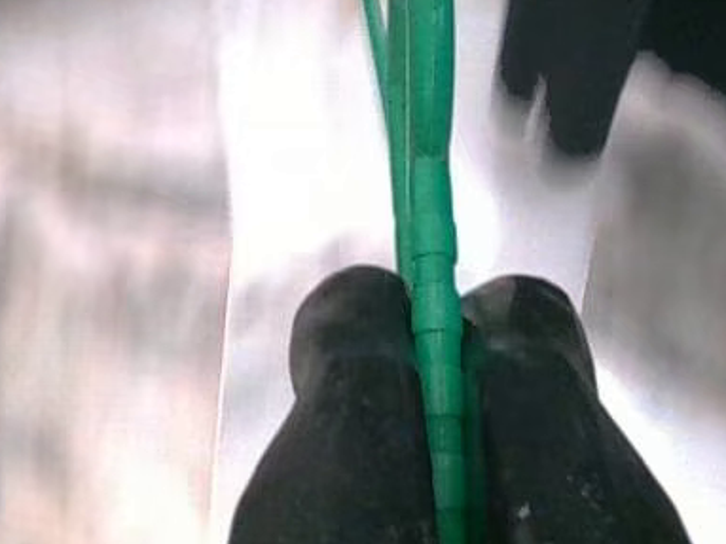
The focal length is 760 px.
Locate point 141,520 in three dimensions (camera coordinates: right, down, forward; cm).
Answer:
(-18.9, 21.2, 64.1)

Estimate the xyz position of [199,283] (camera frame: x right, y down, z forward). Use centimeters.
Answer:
(-15.3, 1.2, 71.2)

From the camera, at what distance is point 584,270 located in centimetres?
66.0

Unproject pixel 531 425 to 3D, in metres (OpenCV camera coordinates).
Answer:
(0.014, 0.013, 0.065)

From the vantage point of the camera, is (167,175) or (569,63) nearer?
(569,63)

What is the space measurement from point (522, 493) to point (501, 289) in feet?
0.100

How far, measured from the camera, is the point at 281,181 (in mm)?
738

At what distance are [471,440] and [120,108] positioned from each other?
31.02 inches

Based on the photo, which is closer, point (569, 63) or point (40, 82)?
point (569, 63)

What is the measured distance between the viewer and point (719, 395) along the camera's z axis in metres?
0.609

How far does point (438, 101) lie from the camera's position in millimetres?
89

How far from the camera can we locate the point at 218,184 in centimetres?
74.6

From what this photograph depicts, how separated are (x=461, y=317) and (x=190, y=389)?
623mm

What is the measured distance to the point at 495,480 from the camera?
0.208ft

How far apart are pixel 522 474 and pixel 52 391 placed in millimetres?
709

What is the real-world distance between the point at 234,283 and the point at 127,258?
4.45 inches

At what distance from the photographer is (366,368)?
0.072m

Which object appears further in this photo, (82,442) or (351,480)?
(82,442)

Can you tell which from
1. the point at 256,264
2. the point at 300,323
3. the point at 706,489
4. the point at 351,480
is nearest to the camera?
the point at 351,480

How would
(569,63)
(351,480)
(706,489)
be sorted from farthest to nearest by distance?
(706,489) → (569,63) → (351,480)

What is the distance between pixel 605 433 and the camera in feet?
0.213

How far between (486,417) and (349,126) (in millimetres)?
696

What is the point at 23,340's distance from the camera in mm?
722
